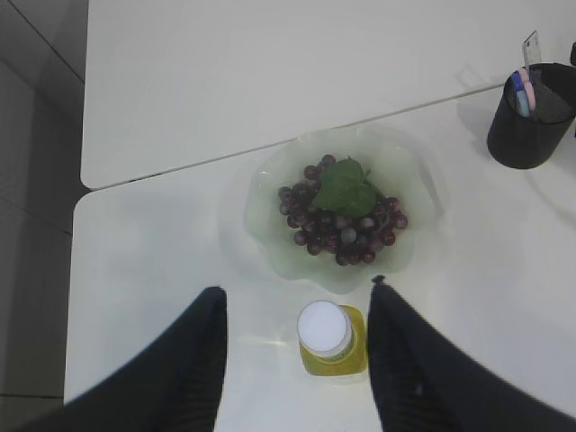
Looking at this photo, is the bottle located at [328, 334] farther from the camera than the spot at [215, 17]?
No
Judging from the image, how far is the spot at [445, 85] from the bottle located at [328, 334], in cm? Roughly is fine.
46 centimetres
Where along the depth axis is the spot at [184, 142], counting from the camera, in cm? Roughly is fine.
70 centimetres
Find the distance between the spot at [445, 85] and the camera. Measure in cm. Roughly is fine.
65 centimetres
